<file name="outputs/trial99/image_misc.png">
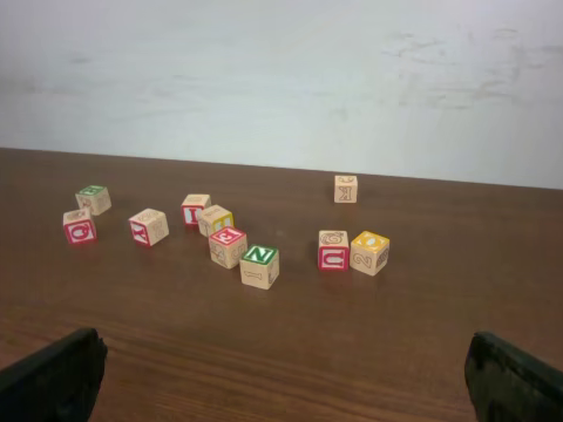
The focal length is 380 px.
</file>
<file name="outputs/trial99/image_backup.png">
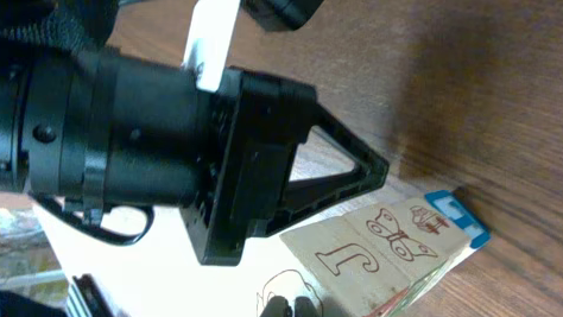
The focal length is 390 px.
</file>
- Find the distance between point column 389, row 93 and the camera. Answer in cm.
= 21.7
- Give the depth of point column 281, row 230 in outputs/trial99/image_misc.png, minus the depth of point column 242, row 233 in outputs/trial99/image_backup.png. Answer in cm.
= 34.4
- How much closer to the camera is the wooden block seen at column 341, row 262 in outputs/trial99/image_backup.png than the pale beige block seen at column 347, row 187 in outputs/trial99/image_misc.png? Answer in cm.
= 41.1
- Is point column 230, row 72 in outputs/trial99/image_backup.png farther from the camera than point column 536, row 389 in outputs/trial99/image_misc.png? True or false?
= True.
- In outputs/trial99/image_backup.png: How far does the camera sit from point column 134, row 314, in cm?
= 43.4
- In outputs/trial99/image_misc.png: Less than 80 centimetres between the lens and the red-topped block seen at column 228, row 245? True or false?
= True.
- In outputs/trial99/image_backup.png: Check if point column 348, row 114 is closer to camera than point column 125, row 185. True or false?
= False.
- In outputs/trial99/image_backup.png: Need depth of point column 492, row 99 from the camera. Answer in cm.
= 17.8
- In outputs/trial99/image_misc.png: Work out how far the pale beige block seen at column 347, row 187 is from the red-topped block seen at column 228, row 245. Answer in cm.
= 20.4
